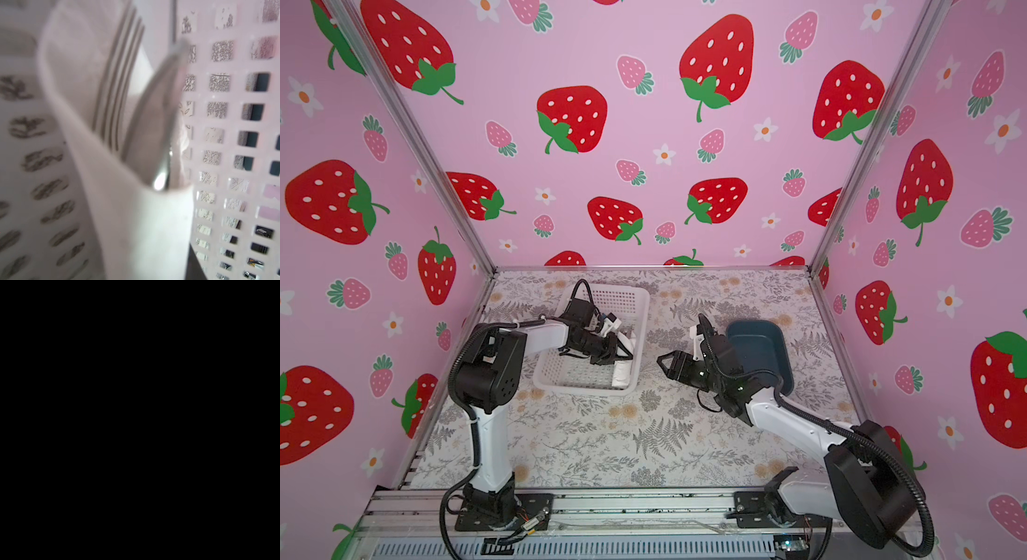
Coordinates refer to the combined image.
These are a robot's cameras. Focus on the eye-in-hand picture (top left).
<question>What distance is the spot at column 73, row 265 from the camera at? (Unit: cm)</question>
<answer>About 7.3 centimetres</answer>
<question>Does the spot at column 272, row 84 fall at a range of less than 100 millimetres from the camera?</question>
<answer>Yes</answer>
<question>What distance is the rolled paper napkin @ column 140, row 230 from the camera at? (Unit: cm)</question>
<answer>About 5.3 centimetres</answer>
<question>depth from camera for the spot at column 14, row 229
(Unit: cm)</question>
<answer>About 5.6 centimetres</answer>
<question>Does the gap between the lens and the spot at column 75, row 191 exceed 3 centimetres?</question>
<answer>Yes</answer>
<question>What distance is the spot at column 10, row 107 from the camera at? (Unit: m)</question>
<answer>About 0.051 metres</answer>
